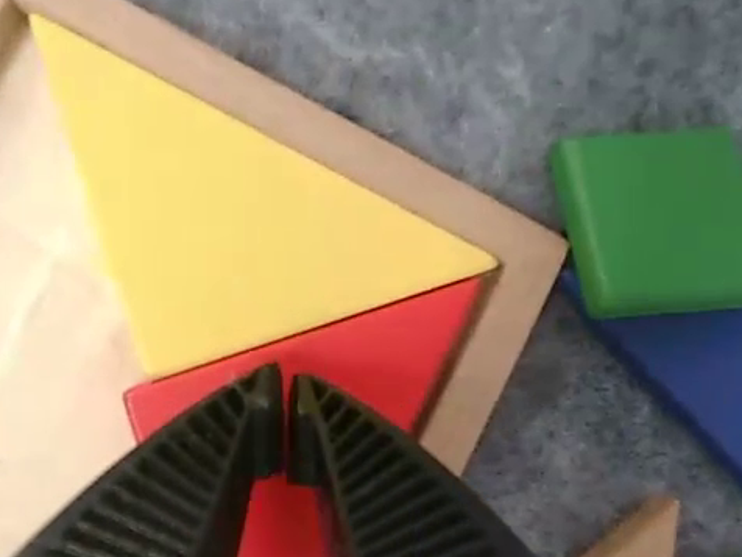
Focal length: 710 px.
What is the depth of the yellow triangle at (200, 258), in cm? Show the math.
Physical size ≈ 4.7 cm
Opposite edges: (145, 363), (266, 136)
Apparent size = √((266 - 145)² + (363 - 136)²) = 257 px
Depth = focal length × physical size / apparent size = 710 × 4.7 / 257 = 13.0 cm
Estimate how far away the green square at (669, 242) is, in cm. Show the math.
Physical size ≈ 3.5 cm
Opposite edges: (660, 135), (676, 310)
Apparent size = √((676 - 660)² + (310 - 135)²) = 176 px
Depth = focal length × physical size / apparent size = 710 × 3.5 / 176 = 14.1 cm
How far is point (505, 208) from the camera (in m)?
0.135
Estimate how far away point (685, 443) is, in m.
0.145
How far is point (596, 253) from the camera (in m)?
0.130
